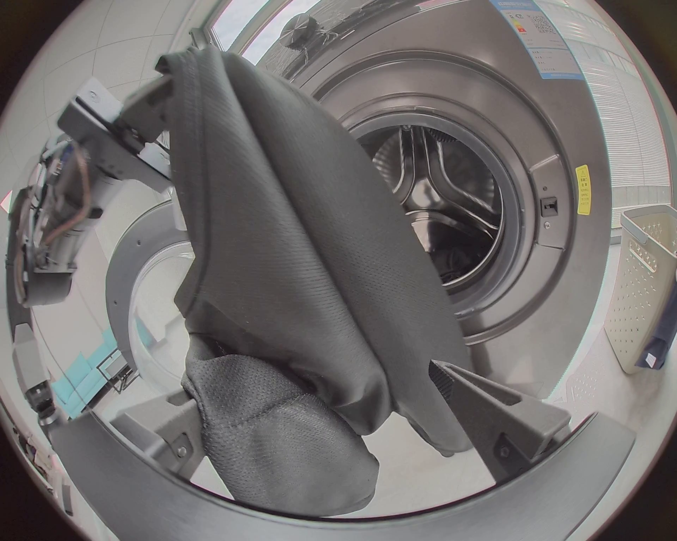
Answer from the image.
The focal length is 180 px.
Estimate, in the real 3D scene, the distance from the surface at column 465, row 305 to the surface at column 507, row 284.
About 2.9 in.
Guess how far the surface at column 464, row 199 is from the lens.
About 15.5 in.
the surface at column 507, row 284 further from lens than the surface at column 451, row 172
No.
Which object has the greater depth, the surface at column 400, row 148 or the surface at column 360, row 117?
The surface at column 400, row 148.
